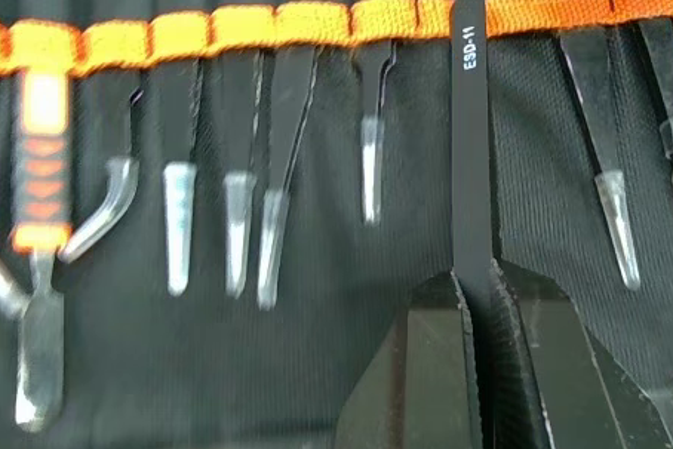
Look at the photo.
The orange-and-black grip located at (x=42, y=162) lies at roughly 124 millimetres from the camera.
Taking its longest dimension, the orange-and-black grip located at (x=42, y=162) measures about 41 millimetres.
